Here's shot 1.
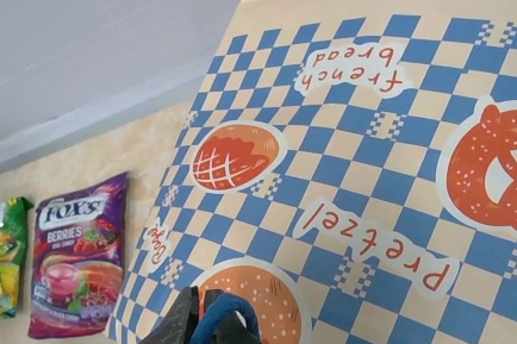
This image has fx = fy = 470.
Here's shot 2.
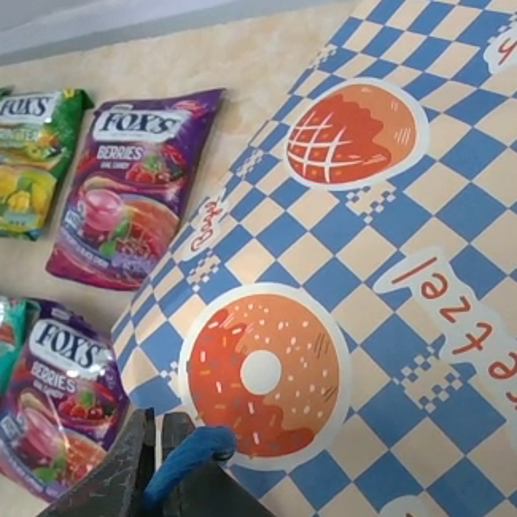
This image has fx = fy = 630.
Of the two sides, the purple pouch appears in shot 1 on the left.
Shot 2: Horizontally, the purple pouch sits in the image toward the left.
